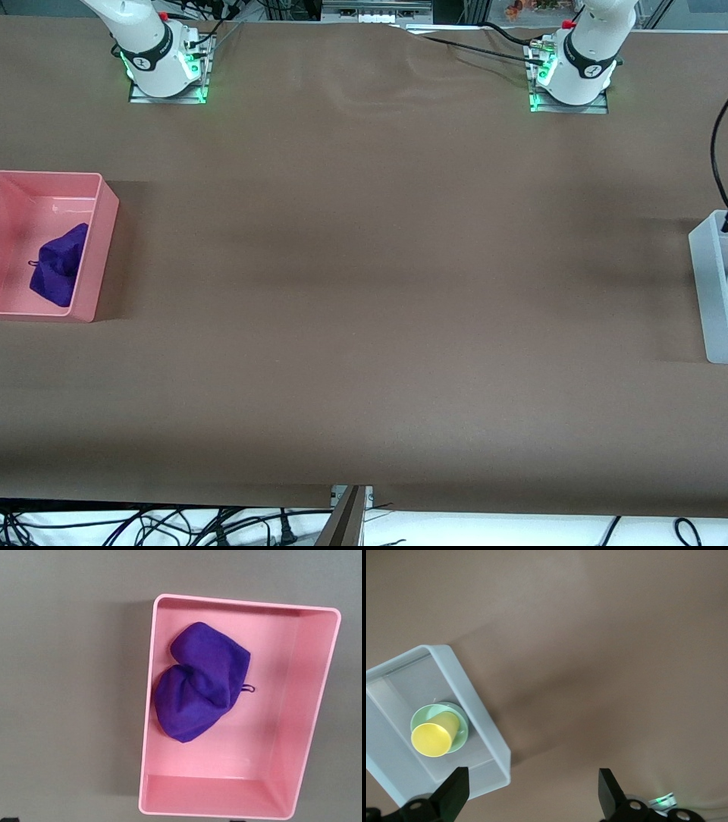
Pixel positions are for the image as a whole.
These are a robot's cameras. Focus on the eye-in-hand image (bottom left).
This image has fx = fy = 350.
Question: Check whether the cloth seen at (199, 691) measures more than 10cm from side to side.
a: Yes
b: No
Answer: a

